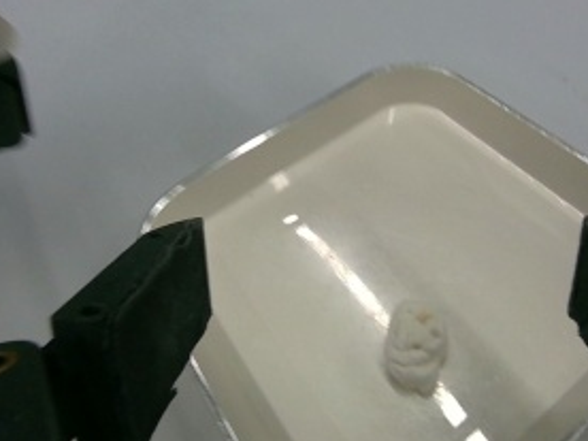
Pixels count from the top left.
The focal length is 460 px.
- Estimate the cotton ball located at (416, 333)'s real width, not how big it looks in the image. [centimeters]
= 1.7
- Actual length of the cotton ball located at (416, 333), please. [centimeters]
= 2.5
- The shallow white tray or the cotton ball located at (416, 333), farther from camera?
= shallow white tray
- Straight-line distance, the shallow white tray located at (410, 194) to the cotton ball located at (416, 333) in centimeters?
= 6.3
